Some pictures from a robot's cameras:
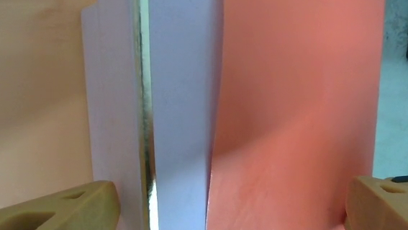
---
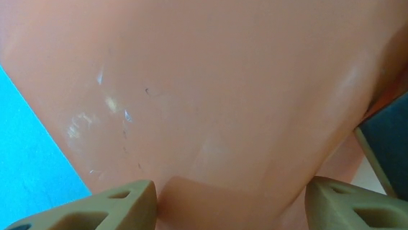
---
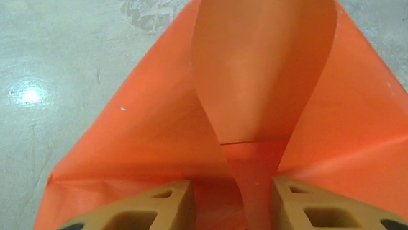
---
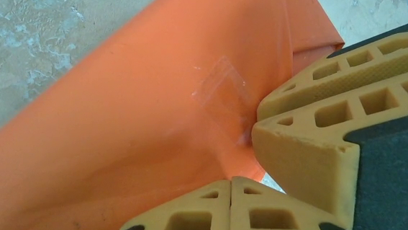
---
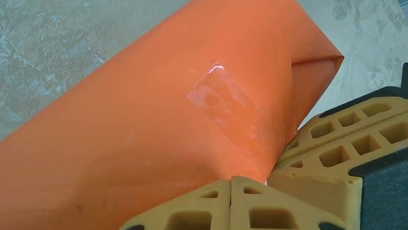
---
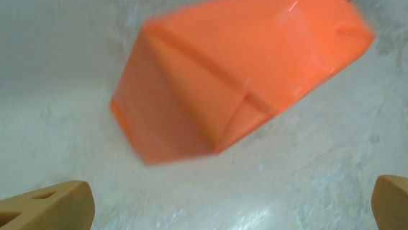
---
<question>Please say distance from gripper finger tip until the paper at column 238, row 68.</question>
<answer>6.1 cm</answer>
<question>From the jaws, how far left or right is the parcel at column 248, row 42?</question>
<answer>0.9 cm to the right</answer>
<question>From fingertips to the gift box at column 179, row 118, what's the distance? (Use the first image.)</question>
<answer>2.9 cm</answer>
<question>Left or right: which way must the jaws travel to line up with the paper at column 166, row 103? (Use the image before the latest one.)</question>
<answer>left</answer>
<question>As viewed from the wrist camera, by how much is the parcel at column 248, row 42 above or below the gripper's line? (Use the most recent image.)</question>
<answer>3.0 cm up</answer>
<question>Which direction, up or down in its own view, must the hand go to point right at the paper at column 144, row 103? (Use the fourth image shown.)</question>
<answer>up</answer>
